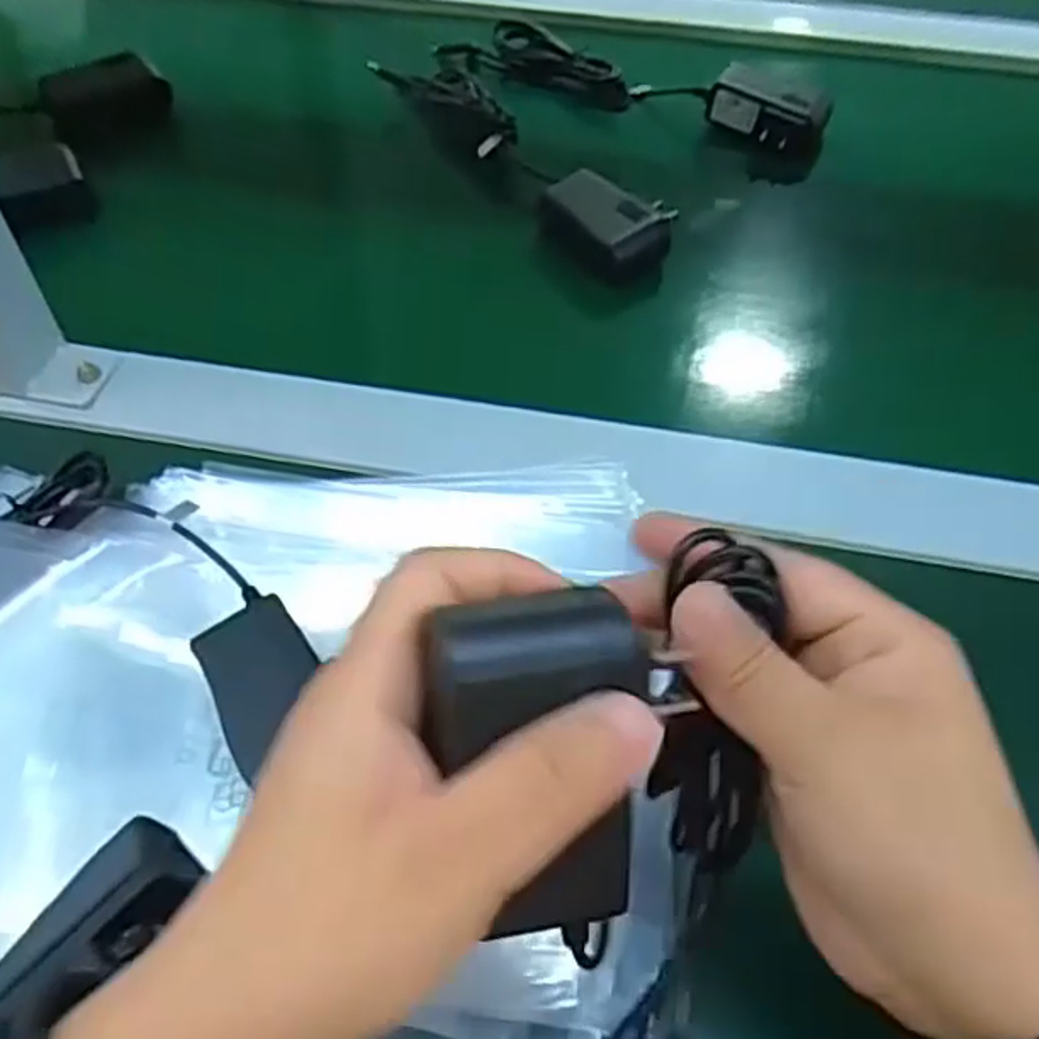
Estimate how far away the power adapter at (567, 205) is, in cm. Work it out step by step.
Edge pixels: (366, 63), (662, 260)
Real size ~ 22.1 cm
Apparent size = sqrt((662 - 366)**2 + (260 - 63)**2) = 356 px
Focal length ~ 950 px
Distance from the camera = focal length * real size / apparent size = 950 * 22.1 / 356 = 59.0 cm
